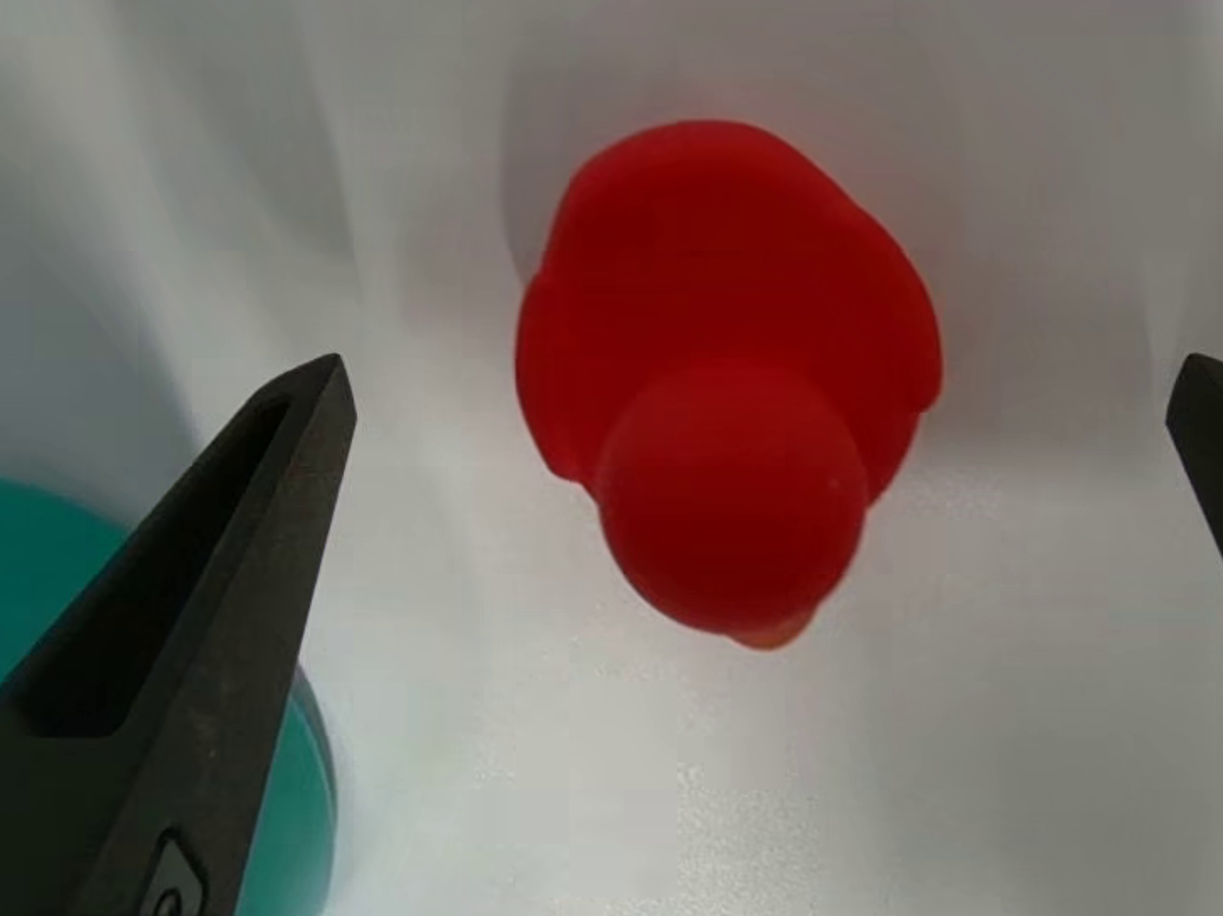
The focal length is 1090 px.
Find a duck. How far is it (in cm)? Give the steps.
Location: (730, 376)
Endpoints: (613, 559), (818, 165)
Size in the image = sqrt((818 - 613)^2 + (559 - 165)^2) = 444 px
Real size: about 4.5 cm
Distance from the camera = focal length * real size / size in the image = 1090 * 4.5 / 444 = 11.0 cm
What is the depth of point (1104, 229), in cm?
12.8
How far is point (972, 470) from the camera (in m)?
0.14
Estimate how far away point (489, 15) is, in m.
0.13
